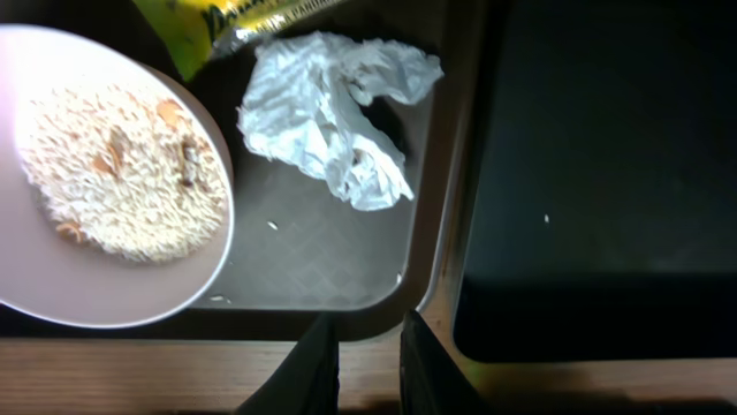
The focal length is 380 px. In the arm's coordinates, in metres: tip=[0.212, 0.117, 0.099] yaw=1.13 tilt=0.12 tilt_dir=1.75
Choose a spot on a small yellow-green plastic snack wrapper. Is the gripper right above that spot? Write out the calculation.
Small yellow-green plastic snack wrapper: at (198, 24)
Spot straight below the gripper: (346, 198)
Error right in the image ~ -0.060 m
Error up in the image ~ 0.081 m
Image right, in the arm's axes = (cos(yaw), sin(yaw)) = (cos(1.13), sin(1.13)) = (0.427, 0.904)
Image up, in the arm's axes = (-sin(yaw), cos(yaw)) = (-0.904, 0.427)
Move = error right * image right + error up * image up = -0.060 * (0.427, 0.904) + 0.081 * (-0.904, 0.427) = (-0.099, -0.020) m
New position = tip + move = (0.212, 0.117) + (-0.099, -0.020) = (0.113, 0.097) m
Length of the move = sqrt((-0.099)**2 + (-0.020)**2) = 0.101 m
Lined up (within 0.02 m)? 0.101 >= 0.02, so no
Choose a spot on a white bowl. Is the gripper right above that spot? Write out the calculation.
White bowl: at (67, 284)
Spot straight below the gripper: (346, 198)
Error right in the image ~ -0.129 m
Error up in the image ~ -0.027 m
Image right, in the arm's axes = (cos(yaw), sin(yaw)) = (cos(1.13), sin(1.13)) = (0.427, 0.904)
Image up, in the arm's axes = (-sin(yaw), cos(yaw)) = (-0.904, 0.427)
Move = error right * image right + error up * image up = -0.129 * (0.427, 0.904) + (-0.027) * (-0.904, 0.427) = (-0.031, -0.128) m
New position = tip + move = (0.212, 0.117) + (-0.031, -0.128) = (0.181, -0.011) m
Length of the move = sqrt((-0.031)**2 + (-0.128)**2) = 0.132 m
Lined up (within 0.02 m)? 0.132 >= 0.02, so no
